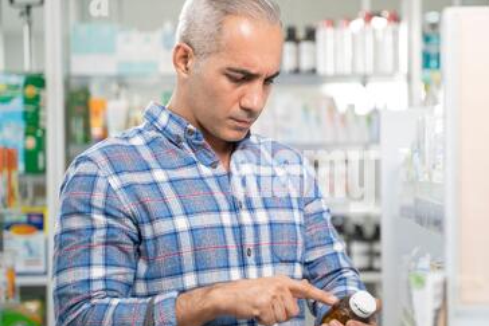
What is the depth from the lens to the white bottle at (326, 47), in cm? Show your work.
Opposite edges: (325, 19), (325, 75)
Real size parallel to the image plane ≈ 25.4 cm
Size in the image = 75 - 19 = 56 px
Focal length ≈ 830 px
Depth = focal length × real size / size in the image = 830 × 25.4 / 56 = 376.5 cm
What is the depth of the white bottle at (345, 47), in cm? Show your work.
Opposite edges: (343, 19), (344, 74)
Real size parallel to the image plane ≈ 25.4 cm
Size in the image = √((344 - 343)² + (74 - 19)²) = 55 px
Depth = focal length × real size / size in the image = 830 × 25.4 / 55 = 383.3 cm
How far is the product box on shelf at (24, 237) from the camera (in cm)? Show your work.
Opposite edges: (24, 209), (29, 275)
Real size parallel to the image plane ≈ 28.6 cm
Size in the image = √((29 - 24)² + (275 - 209)²) = 66 px
Depth = focal length × real size / size in the image = 830 × 28.6 / 66 = 359.7 cm
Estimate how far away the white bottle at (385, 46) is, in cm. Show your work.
Opposite edges: (385, 11), (385, 74)
Real size parallel to the image plane ≈ 28.6 cm
Size in the image = 74 - 11 = 63 px
Depth = focal length × real size / size in the image = 830 × 28.6 / 63 = 376.8 cm
